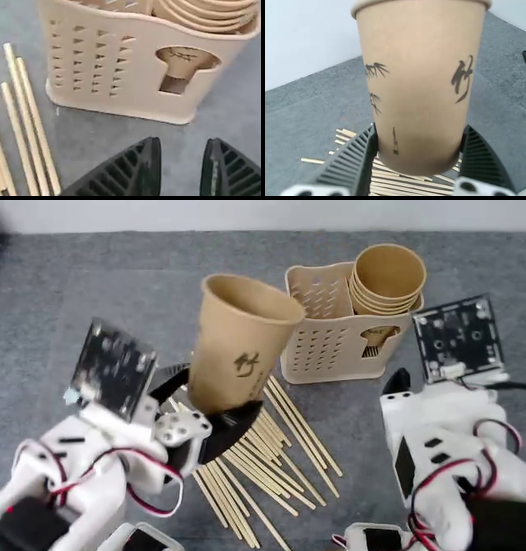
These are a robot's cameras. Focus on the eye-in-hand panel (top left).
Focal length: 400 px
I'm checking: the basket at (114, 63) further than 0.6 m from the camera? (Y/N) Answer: N
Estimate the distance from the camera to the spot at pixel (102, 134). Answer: 0.376 m
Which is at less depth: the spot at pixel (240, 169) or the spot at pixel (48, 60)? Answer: the spot at pixel (240, 169)
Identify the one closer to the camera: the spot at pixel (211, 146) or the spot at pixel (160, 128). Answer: the spot at pixel (211, 146)
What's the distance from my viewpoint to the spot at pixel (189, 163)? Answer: 0.374 m
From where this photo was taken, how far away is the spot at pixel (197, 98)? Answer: 0.347 m
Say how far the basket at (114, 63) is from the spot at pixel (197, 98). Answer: 0.087 m
